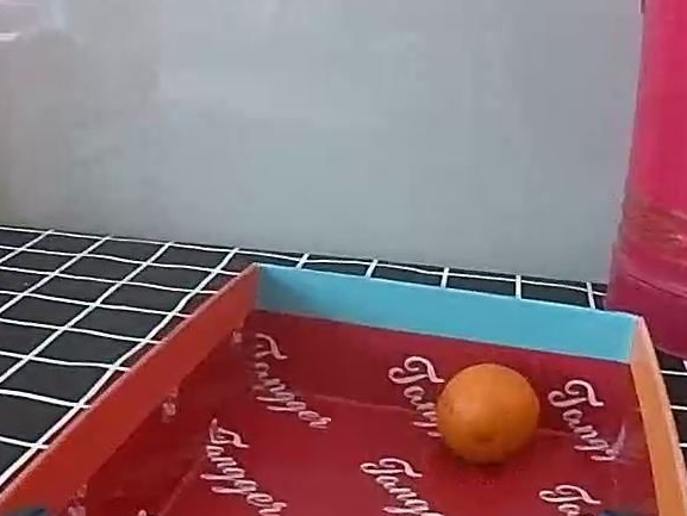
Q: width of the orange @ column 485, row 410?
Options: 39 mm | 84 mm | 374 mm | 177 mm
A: 39 mm
